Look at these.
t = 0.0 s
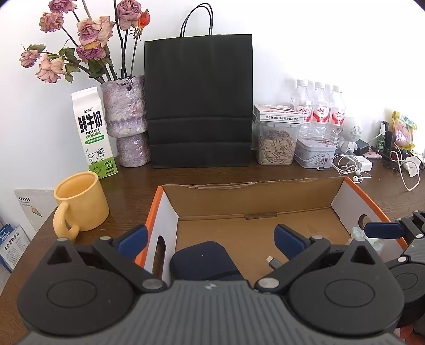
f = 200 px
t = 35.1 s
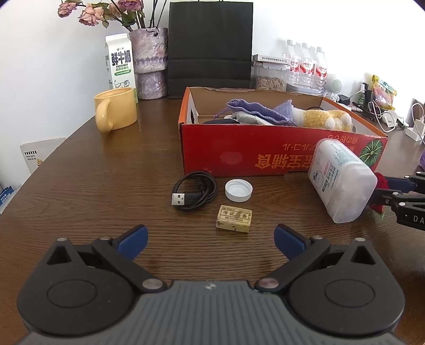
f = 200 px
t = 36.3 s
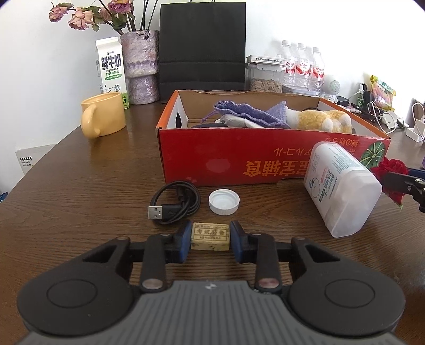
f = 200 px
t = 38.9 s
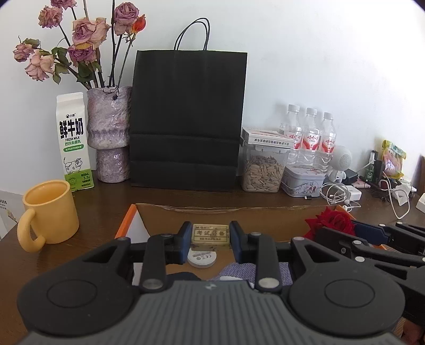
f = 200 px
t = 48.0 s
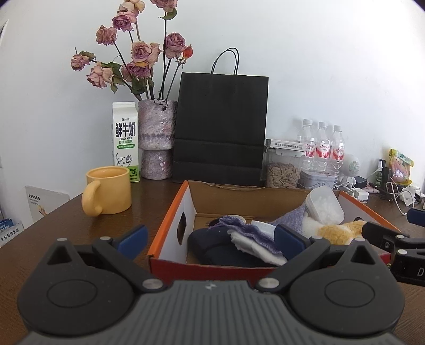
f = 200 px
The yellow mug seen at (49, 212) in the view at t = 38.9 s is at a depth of 21.9cm.
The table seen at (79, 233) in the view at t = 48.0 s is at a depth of 27.3cm.
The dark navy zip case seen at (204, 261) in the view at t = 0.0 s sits 22.0cm from the camera.
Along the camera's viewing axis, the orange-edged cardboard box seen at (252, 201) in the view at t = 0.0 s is 32.1cm out.
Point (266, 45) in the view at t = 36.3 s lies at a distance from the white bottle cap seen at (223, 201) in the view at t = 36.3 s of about 63.8cm.
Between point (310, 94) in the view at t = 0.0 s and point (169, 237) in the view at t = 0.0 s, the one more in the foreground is point (169, 237) in the view at t = 0.0 s.
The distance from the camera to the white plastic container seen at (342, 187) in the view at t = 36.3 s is 14.2cm.
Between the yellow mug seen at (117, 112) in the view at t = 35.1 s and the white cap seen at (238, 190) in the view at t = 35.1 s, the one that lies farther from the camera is the yellow mug.
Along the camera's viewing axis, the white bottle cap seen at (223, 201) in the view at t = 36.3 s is 19.5cm out.
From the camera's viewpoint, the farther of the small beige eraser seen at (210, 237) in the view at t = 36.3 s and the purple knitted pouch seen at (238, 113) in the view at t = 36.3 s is the purple knitted pouch.
